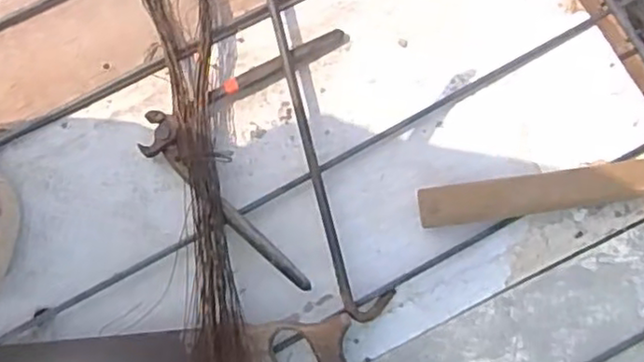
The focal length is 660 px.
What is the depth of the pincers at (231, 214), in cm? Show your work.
Endpoints: (309, 40), (309, 290)
Actual size ~ 23.8 cm
Size in the image = 290 - 40 = 250 px
Depth = focal length * actual size / size in the image = 660 * 23.8 / 250 = 62.8 cm
